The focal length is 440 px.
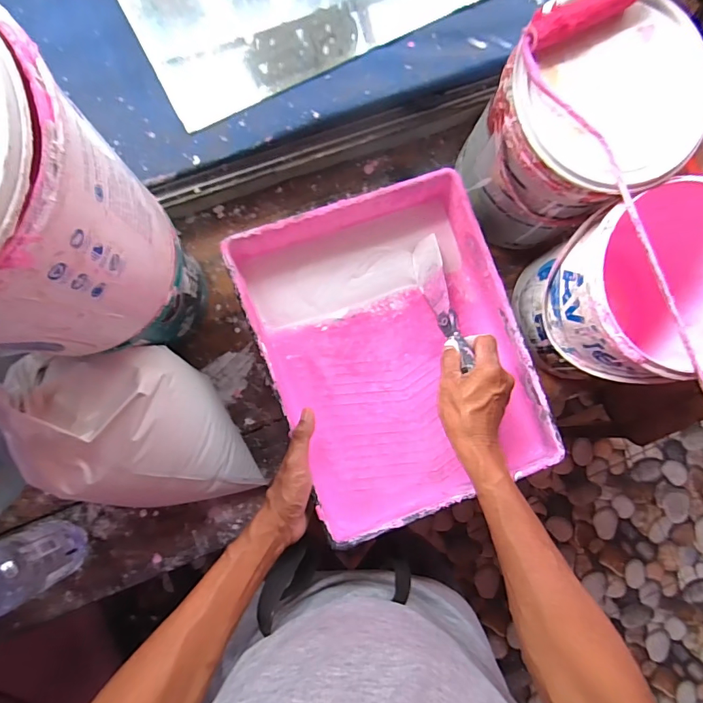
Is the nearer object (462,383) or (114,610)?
(462,383)

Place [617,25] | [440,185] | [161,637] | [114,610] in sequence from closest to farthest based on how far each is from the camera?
[161,637]
[617,25]
[440,185]
[114,610]

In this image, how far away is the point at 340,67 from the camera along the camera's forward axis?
56.6cm

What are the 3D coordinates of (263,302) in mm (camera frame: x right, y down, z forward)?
(-105, -57, 546)

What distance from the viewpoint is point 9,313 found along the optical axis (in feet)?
0.836

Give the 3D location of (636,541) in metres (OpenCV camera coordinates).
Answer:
(0.882, 0.591, 1.303)

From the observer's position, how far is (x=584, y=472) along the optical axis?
4.375 feet

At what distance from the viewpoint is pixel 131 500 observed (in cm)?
46.8

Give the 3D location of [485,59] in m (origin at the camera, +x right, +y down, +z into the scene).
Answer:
(0.156, -0.337, 0.539)

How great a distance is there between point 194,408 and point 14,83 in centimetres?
32.6

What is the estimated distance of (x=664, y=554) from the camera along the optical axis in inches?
51.01

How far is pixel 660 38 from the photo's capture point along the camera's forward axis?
0.405 m

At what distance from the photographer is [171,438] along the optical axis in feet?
1.512

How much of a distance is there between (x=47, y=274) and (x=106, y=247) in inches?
1.94

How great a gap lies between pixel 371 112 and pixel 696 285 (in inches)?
16.58

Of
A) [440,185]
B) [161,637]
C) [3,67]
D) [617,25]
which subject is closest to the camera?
[3,67]

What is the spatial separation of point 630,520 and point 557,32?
1398mm

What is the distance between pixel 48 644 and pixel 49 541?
63.3 cm

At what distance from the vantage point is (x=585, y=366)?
0.477m

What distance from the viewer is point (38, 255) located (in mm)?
231

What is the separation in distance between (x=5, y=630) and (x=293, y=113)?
2.294 feet

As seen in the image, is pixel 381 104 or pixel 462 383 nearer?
pixel 462 383

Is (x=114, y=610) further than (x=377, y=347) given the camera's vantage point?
Yes
